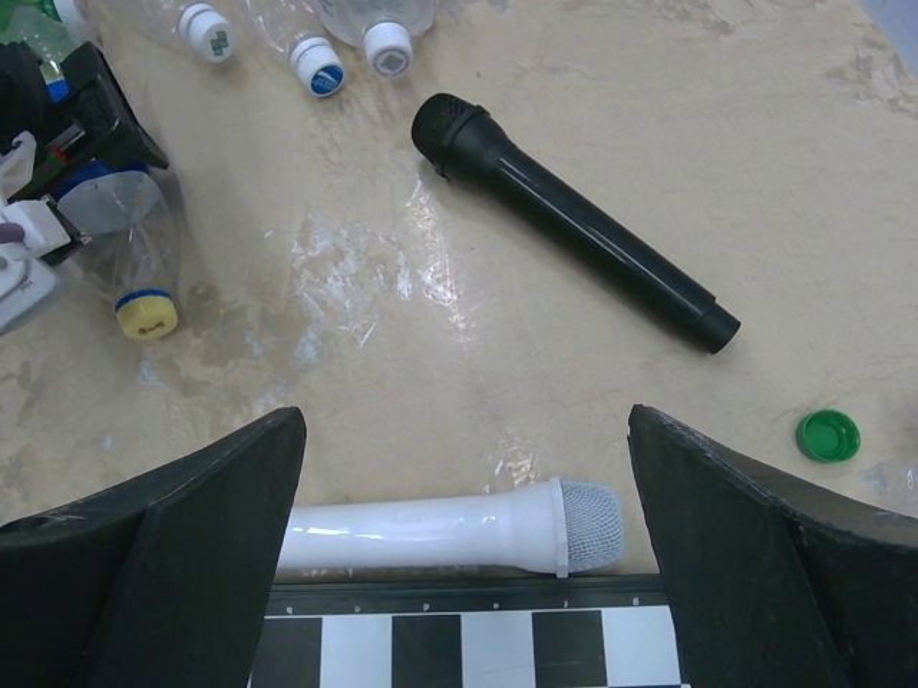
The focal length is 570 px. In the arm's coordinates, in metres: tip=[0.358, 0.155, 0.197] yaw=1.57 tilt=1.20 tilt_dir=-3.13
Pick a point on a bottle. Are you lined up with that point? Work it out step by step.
Bottle: at (284, 25)
Spot straight below the gripper: (473, 484)
Gap right in the image ≈ -0.129 m
Gap up in the image ≈ 0.301 m
Image right, in the arm's axes = (cos(yaw), sin(yaw)) = (cos(1.57), sin(1.57)) = (0.001, 1.000)
Image up, in the arm's axes = (-sin(yaw), cos(yaw)) = (-1.000, 0.001)
Move = gap right * image right + gap up * image up = -0.129 * (0.001, 1.000) + 0.301 * (-1.000, 0.001) = (-0.301, -0.129) m
New position = tip + move = (0.358, 0.155) + (-0.301, -0.129) = (0.057, 0.026) m
Distance to move = sqrt((-0.301)^2 + (-0.129)^2) = 0.327 m
Lined up (within 0.02 m)? 0.327 >= 0.02, so no
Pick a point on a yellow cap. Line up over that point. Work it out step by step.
Yellow cap: at (148, 316)
Spot straight below the gripper: (473, 484)
Gap right in the image ≈ -0.190 m
Gap up in the image ≈ 0.092 m
Image right, in the arm's axes = (cos(yaw), sin(yaw)) = (cos(1.57), sin(1.57)) = (0.001, 1.000)
Image up, in the arm's axes = (-sin(yaw), cos(yaw)) = (-1.000, 0.001)
Move = gap right * image right + gap up * image up = -0.190 * (0.001, 1.000) + 0.092 * (-1.000, 0.001) = (-0.092, -0.190) m
New position = tip + move = (0.358, 0.155) + (-0.092, -0.190) = (0.266, -0.035) m
Distance to move = sqrt((-0.092)^2 + (-0.190)^2) = 0.211 m
Lined up to begin with (within 0.02 m)? 0.211 >= 0.02, so no
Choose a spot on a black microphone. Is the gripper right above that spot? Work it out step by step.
Black microphone: at (456, 135)
Spot straight below the gripper: (473, 484)
Gap right in the image ≈ -0.010 m
Gap up in the image ≈ 0.200 m
Image right, in the arm's axes = (cos(yaw), sin(yaw)) = (cos(1.57), sin(1.57)) = (0.001, 1.000)
Image up, in the arm's axes = (-sin(yaw), cos(yaw)) = (-1.000, 0.001)
Move = gap right * image right + gap up * image up = -0.010 * (0.001, 1.000) + 0.200 * (-1.000, 0.001) = (-0.200, -0.010) m
New position = tip + move = (0.358, 0.155) + (-0.200, -0.010) = (0.158, 0.145) m
Distance to move = sqrt((-0.200)^2 + (-0.010)^2) = 0.200 m
Lined up (within 0.02 m)? 0.200 >= 0.02, so no
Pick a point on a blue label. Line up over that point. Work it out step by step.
Blue label: at (326, 82)
Spot straight below the gripper: (473, 484)
Gap right in the image ≈ -0.101 m
Gap up in the image ≈ 0.266 m
Image right, in the arm's axes = (cos(yaw), sin(yaw)) = (cos(1.57), sin(1.57)) = (0.001, 1.000)
Image up, in the arm's axes = (-sin(yaw), cos(yaw)) = (-1.000, 0.001)
Move = gap right * image right + gap up * image up = -0.101 * (0.001, 1.000) + 0.266 * (-1.000, 0.001) = (-0.266, -0.101) m
New position = tip + move = (0.358, 0.155) + (-0.266, -0.101) = (0.092, 0.054) m
Distance to move = sqrt((-0.266)^2 + (-0.101)^2) = 0.285 m
Lined up to begin with (within 0.02 m)? 0.285 >= 0.02, so no
